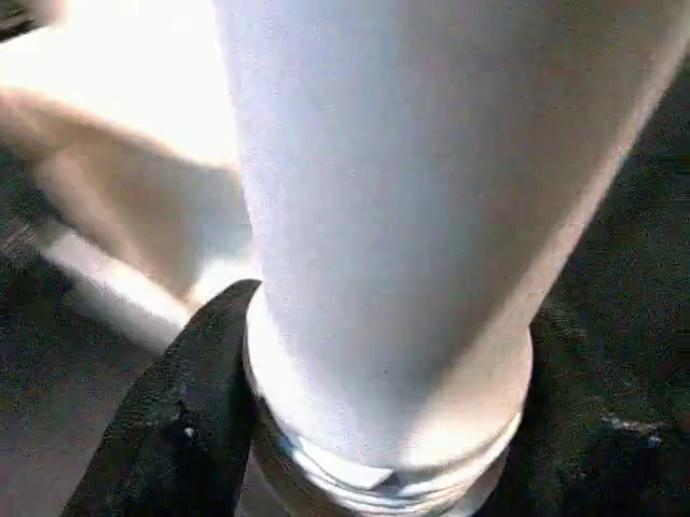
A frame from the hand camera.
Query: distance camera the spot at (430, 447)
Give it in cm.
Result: Approx. 6.6 centimetres
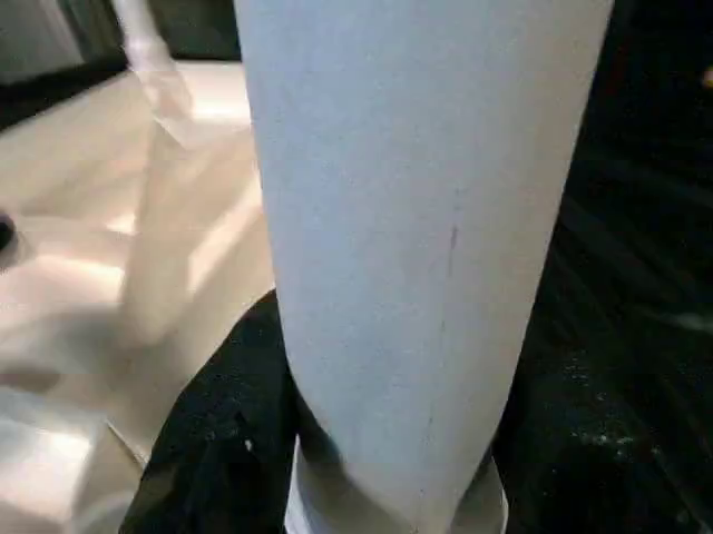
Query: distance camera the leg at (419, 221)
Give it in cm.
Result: Approx. 5.0 centimetres
